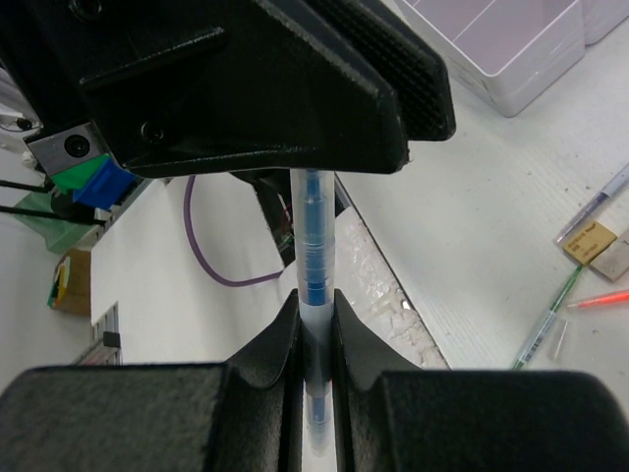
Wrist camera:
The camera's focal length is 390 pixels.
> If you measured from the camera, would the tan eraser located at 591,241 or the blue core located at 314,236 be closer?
The blue core is nearer.
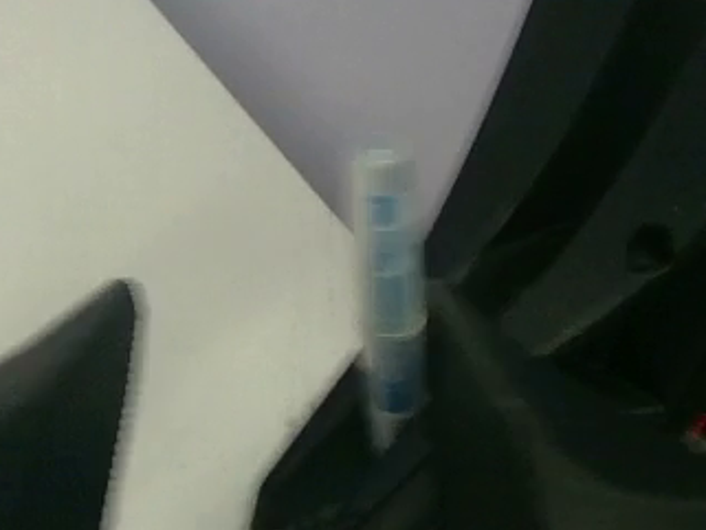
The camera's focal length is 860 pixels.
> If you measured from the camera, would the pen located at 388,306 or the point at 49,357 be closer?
The point at 49,357 is nearer.
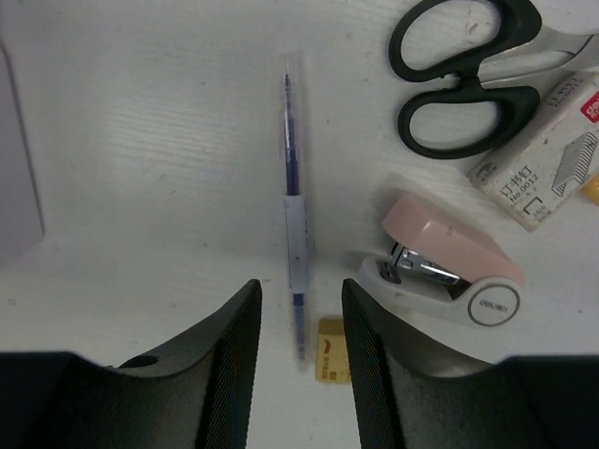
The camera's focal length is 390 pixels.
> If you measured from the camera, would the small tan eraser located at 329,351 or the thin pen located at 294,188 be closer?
The thin pen is nearer.
